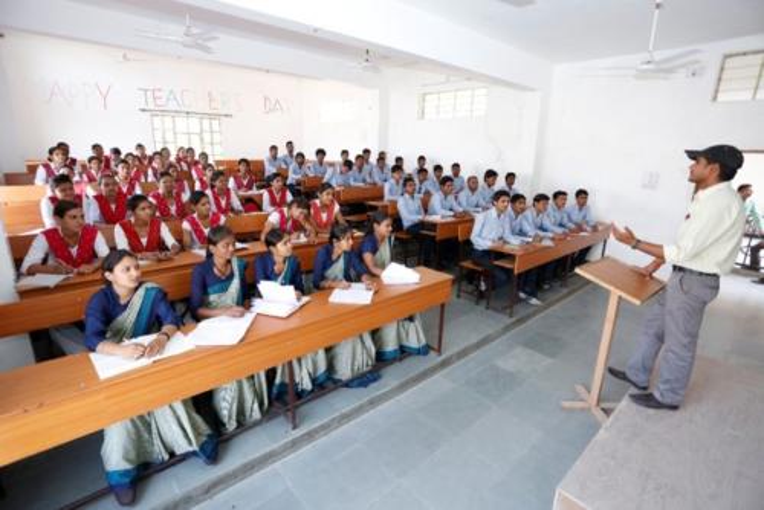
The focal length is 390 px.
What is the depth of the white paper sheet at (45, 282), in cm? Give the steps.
Edge pixels: (17, 282), (66, 278)
Physical span ≈ 32.0 cm
Span in the image = √((66 - 17)² + (282 - 278)²) = 49 px
Depth = focal length × physical span / span in the image = 390 × 32.0 / 49 = 254.7 cm
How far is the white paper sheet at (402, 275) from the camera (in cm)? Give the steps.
Edge pixels: (380, 275), (420, 275)
Physical span ≈ 31.3 cm
Span in the image = 420 - 380 = 40 px
Depth = focal length × physical span / span in the image = 390 × 31.3 / 40 = 305.2 cm
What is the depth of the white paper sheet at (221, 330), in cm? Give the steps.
Edge pixels: (187, 335), (251, 324)
Physical span ≈ 35.1 cm
Span in the image = √((251 - 187)² + (335 - 324)²) = 65 px
Depth = focal length × physical span / span in the image = 390 × 35.1 / 65 = 210.6 cm
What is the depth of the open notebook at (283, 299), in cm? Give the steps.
Edge pixels: (257, 290), (309, 299)
Physical span ≈ 33.8 cm
Span in the image = √((309 - 257)² + (299 - 290)²) = 53 px
Depth = focal length × physical span / span in the image = 390 × 33.8 / 53 = 248.7 cm
